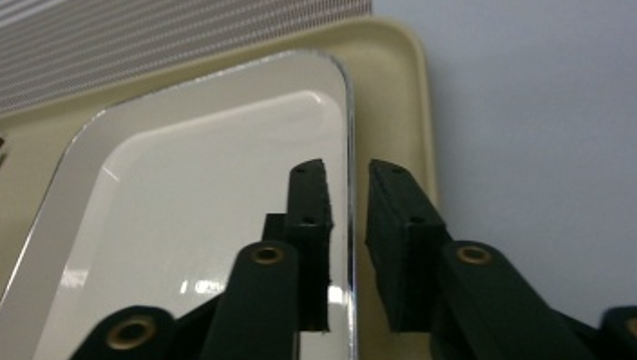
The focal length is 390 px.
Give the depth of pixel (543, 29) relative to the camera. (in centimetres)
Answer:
14.6
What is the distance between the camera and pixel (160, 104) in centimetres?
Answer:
19.4
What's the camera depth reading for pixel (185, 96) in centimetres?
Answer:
18.9
